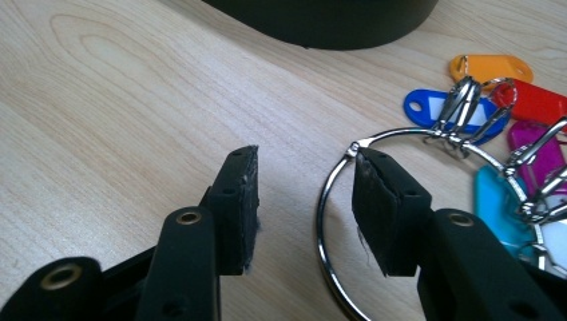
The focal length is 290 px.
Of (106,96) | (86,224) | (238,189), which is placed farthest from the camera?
(106,96)

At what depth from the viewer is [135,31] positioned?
0.15 m

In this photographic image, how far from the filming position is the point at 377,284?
0.354ft

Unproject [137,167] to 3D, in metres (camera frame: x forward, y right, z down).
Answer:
(0.118, -0.060, 0.003)

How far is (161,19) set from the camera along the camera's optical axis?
15.2cm

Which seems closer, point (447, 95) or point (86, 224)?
point (86, 224)

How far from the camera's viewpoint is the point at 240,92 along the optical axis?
138mm

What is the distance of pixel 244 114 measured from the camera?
133 mm

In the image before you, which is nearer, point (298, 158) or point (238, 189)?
point (238, 189)

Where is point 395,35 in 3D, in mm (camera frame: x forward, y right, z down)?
(155, 60, -67)

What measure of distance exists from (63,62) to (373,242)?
0.516 feet

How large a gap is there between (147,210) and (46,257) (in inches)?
1.43

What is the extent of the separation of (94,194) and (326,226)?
0.09 meters

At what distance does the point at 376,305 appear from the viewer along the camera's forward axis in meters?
0.10

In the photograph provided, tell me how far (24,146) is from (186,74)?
0.238 feet

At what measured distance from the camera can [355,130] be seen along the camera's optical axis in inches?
5.30

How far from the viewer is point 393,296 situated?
0.11m

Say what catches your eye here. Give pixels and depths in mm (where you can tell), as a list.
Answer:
- plastic tag (490, 67): 151 mm
- key ring (334, 221)
